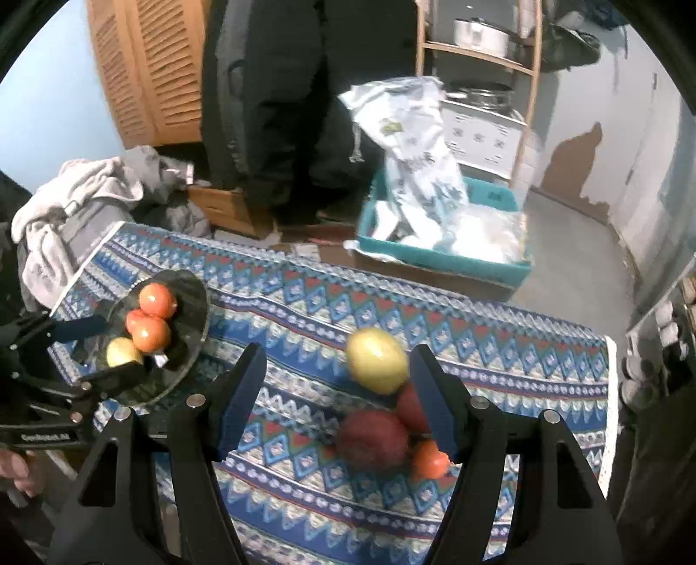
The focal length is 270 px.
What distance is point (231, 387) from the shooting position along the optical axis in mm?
84

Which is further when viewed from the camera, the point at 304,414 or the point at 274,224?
the point at 274,224

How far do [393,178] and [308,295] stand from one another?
0.288 metres

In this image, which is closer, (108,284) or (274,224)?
(108,284)

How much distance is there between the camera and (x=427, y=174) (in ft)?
1.600

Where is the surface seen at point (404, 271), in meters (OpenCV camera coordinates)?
(0.130, -0.019, 0.504)

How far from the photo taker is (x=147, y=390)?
1.000 feet

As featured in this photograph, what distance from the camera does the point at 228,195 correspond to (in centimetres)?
85.6

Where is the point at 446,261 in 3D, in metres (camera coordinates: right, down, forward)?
(0.199, -0.036, 0.456)

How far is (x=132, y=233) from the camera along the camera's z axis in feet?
1.683

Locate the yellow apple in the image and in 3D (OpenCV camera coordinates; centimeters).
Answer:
(376,360), at (4.2, 8.4, 27.2)

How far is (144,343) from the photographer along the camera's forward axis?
0.312 meters

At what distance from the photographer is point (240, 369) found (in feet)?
0.310

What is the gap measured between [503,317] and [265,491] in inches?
15.07

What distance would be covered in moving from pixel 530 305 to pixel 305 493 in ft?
3.048

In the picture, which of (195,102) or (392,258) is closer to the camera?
(392,258)

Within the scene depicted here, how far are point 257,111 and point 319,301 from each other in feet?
1.280

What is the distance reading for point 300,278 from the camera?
39.1 centimetres
